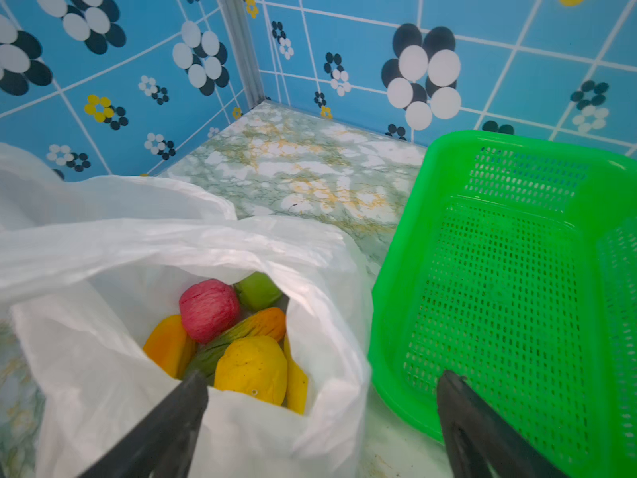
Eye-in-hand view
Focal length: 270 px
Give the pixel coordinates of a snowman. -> Can't see any snowman
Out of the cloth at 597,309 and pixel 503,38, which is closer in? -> Cloth not found
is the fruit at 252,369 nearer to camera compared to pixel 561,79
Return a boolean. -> True
